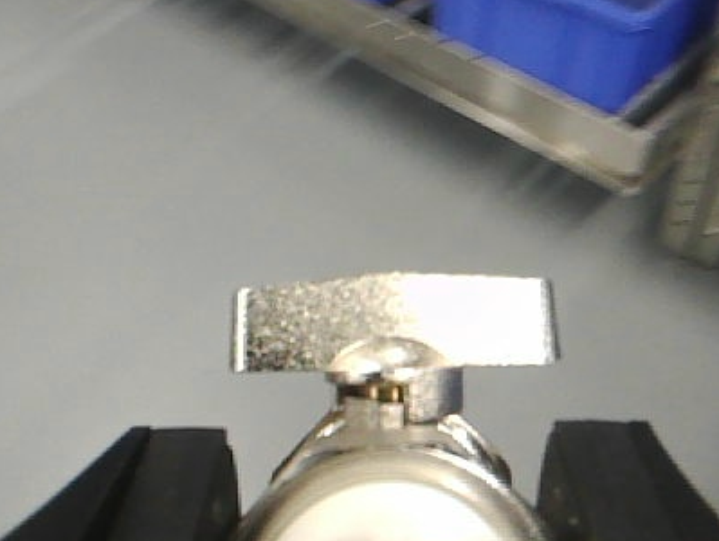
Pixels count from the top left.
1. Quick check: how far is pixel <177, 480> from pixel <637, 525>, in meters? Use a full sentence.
Between pixel <177, 480> and pixel <637, 525>, the distance is 0.054 meters.
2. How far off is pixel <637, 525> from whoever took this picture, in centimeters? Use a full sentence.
Pixel <637, 525> appears at a camera distance of 9.7 centimeters.
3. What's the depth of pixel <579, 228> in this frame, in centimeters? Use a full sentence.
Measured from the camera, pixel <579, 228> is 153.0 centimeters away.
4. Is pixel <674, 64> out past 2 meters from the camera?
no
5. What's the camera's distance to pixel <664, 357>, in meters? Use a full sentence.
Relative to the camera, pixel <664, 357> sits at a depth of 1.365 meters.
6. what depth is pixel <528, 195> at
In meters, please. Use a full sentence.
From the viewpoint of this photo, pixel <528, 195> is 1.579 meters away.
